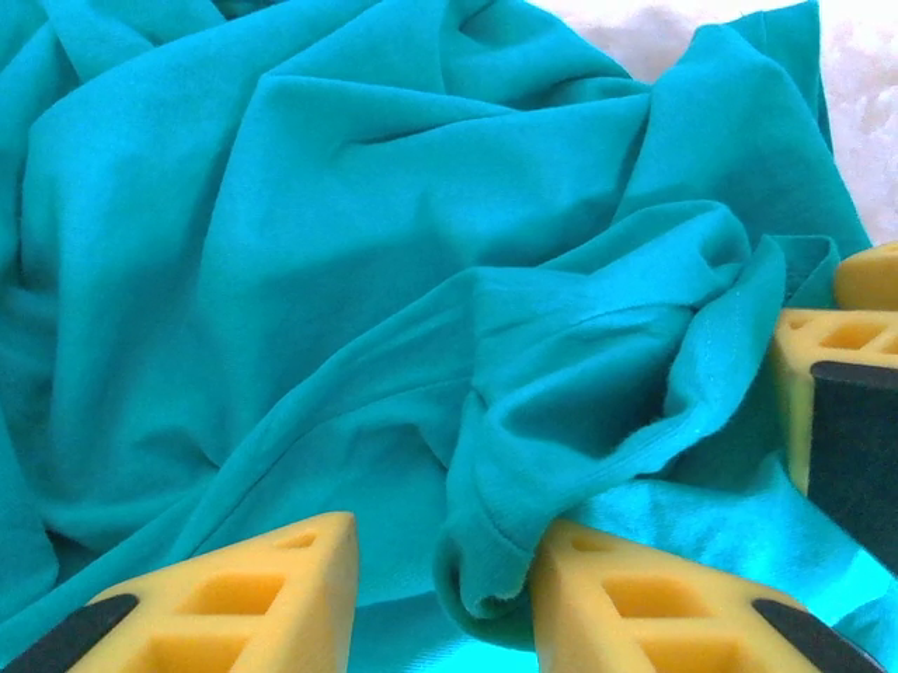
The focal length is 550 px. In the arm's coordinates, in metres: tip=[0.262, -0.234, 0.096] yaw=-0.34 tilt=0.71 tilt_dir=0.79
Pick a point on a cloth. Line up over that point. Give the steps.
Cloth: at (390, 262)
Where the gripper would land: (444, 542)
Offset right in the picture ≈ 0.005 m (measured in the arm's xy plane; from this camera angle, the point appears left of the landing spot)
Offset up in the picture ≈ 0.067 m
Picture right, in the arm's axes = (cos(yaw), sin(yaw)) = (cos(-0.34), sin(-0.34)) = (0.943, -0.333)
Picture up, in the arm's axes = (-sin(yaw), cos(yaw)) = (0.333, 0.943)
Move = offset right × picture right + offset up × picture up = 0.005 × (0.943, -0.333) + 0.067 × (0.333, 0.943) = (0.027, 0.062) m
Goal = tip + move = (0.262, -0.234) + (0.027, 0.062) = (0.289, -0.172) m
Distance to move = √(0.027² + 0.062²) = 0.068 m
Lined up before moving (within 0.02 m)? 0.068 ≥ 0.02, so no
